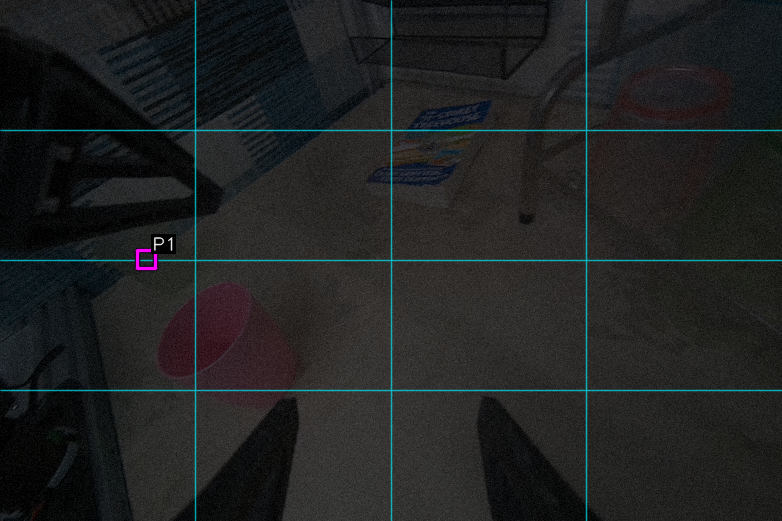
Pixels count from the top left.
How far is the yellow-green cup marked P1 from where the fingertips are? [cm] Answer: Straight-line range from the fingertips to the yellow-green cup marked P1: 42.7 cm.
